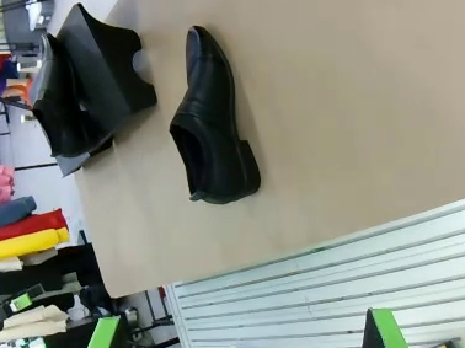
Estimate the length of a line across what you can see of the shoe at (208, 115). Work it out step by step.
Real span: about 9.4 cm
Endpoints: (170, 126), (234, 108)
Span in pixels = sqrt((234 - 170)^2 + (126 - 108)^2) = 66 px
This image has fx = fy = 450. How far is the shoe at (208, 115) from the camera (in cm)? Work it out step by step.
Depth = focal length * real span / span in pixels = 450 * 9.4 / 66 = 64.1 cm
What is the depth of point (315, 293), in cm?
77.7
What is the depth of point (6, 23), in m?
3.170
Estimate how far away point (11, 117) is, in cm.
474.7
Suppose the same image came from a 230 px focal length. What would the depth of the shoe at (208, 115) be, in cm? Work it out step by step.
Depth = focal length * real span / span in pixels = 230 * 9.4 / 66 = 32.8 cm
